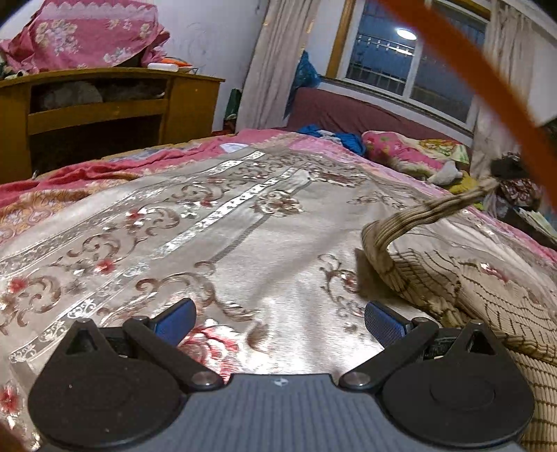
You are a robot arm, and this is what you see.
**Question:** I want to know how far the spot at <274, 132> is from the camera.
**Answer:** 1139 mm.

**Question:** Work out how far the wooden cabinet at <104, 107> is from the camera's viewpoint. It may not be in the frame, in which case answer "absent".
**Answer:** 672 mm.

**Question:** how far the spot at <229, 308> from the satin bedspread at <216, 243>
It may not be in the frame, in which case answer "absent".
**Answer:** 97 mm.

